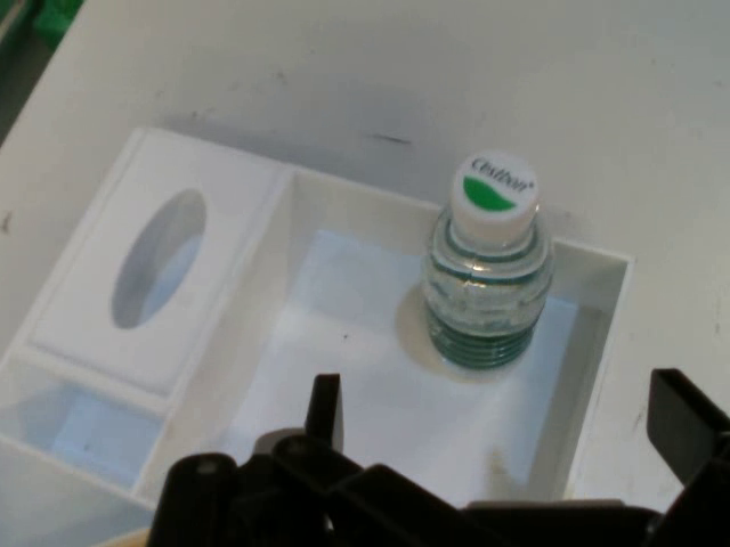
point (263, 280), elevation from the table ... 51 mm
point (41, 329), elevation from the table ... 81 mm
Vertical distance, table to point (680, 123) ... 0 mm
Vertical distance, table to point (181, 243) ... 19 mm
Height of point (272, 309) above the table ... 19 mm
